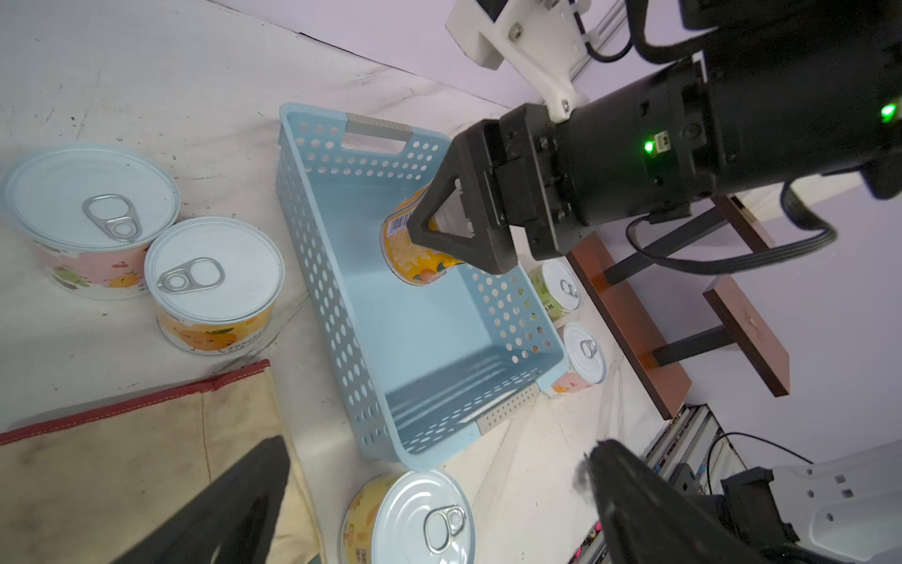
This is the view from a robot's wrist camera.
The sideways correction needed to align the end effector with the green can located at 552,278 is 5.8 inches right.
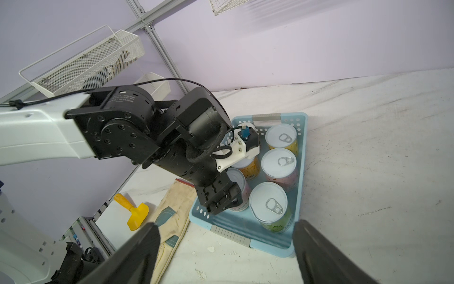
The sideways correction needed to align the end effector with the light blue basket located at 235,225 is 0.9 inches right.
